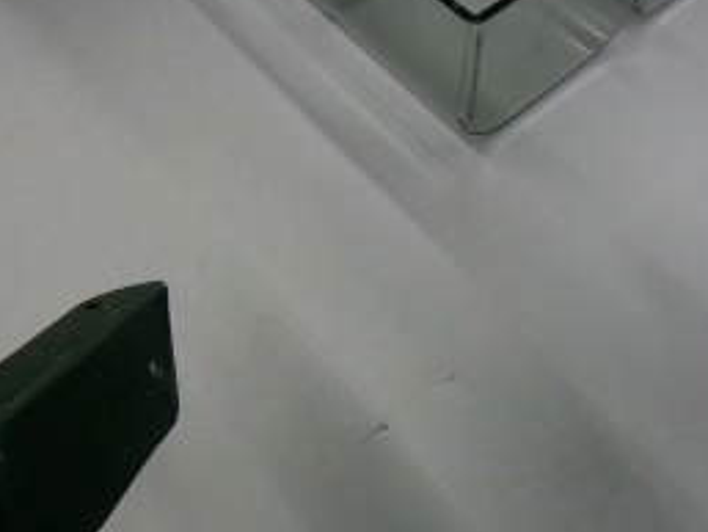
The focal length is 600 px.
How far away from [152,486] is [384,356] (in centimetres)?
5.4

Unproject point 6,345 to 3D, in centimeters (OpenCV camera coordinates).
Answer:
(-7.9, 1.8, 14.2)

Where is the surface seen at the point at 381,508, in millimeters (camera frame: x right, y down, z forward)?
(6, 48, 119)

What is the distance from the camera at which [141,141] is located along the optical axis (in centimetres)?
16.2

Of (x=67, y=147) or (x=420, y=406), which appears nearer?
(x=420, y=406)

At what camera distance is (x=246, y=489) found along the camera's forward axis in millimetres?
123

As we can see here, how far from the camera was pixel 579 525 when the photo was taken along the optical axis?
11.3cm

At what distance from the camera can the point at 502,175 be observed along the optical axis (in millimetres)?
146

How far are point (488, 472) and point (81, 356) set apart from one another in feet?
0.269

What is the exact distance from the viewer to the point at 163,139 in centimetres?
16.2

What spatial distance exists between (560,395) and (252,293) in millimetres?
72

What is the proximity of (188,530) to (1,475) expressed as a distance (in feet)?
0.233

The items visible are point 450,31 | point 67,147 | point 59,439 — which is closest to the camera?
point 59,439

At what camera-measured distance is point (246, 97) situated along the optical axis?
6.49 inches

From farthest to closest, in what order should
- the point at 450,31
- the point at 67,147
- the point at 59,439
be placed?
the point at 67,147 > the point at 450,31 > the point at 59,439

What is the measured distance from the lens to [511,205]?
0.143 m

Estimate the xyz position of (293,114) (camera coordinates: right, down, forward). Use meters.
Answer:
(-0.016, -0.040, 0.161)

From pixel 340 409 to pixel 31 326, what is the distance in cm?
7.5

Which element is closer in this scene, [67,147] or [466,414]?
[466,414]

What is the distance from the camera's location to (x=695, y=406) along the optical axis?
119mm

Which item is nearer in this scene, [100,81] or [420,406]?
[420,406]

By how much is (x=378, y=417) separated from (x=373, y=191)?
0.181 ft

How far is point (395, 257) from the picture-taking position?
14.0cm
